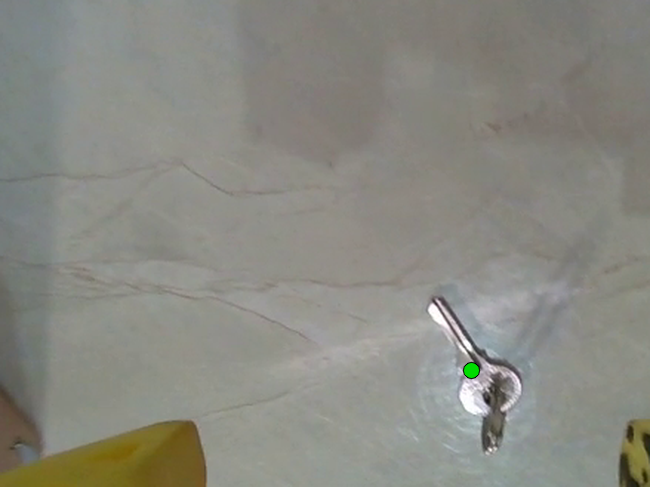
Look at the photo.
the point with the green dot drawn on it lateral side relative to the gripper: Right
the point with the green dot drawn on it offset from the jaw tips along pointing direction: 4.9 centimetres
